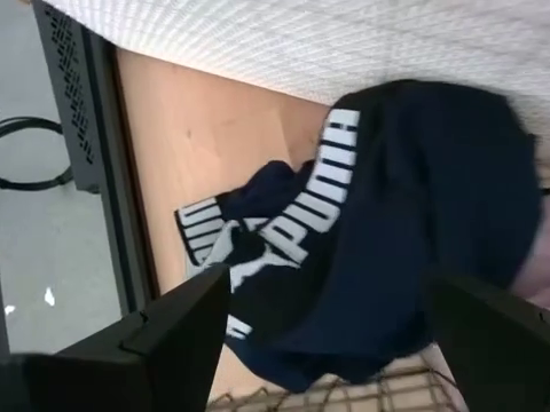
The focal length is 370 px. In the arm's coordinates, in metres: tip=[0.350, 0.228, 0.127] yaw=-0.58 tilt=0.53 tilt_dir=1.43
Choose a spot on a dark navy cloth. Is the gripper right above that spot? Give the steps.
Dark navy cloth: at (379, 229)
Going straight down, the gripper lands at: (340, 270)
Offset right in the picture ~ 0.016 m
Offset up in the picture ~ 0.016 m
Picture right, in the arm's axes = (cos(yaw), sin(yaw)) = (cos(-0.58), sin(-0.58)) = (0.836, -0.548)
Picture up, in the arm's axes = (-sin(yaw), cos(yaw)) = (0.548, 0.836)
Move = offset right * picture right + offset up * picture up = 0.016 * (0.836, -0.548) + 0.016 * (0.548, 0.836) = (0.022, 0.005) m
Target = tip + move = (0.350, 0.228) + (0.022, 0.005) = (0.372, 0.233) m
Length of the move = sqrt(0.022**2 + 0.005**2) = 0.023 m
Lined up (within 0.02 m)? 0.023 >= 0.02, so no
